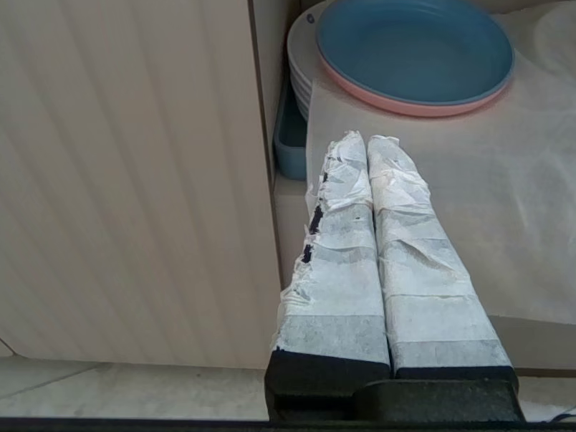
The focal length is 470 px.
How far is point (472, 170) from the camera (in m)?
0.400
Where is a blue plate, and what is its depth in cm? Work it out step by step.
Pixel: (410, 42)
Edge pixels: (317, 27), (513, 63)
Apparent size = √((513 - 317)² + (63 - 27)²) = 199 px
Real size ≈ 18.8 cm
Depth = focal length · real size / apparent size = 470 · 18.8 / 199 = 44.4 cm
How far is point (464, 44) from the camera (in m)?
0.481
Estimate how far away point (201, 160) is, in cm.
36.5
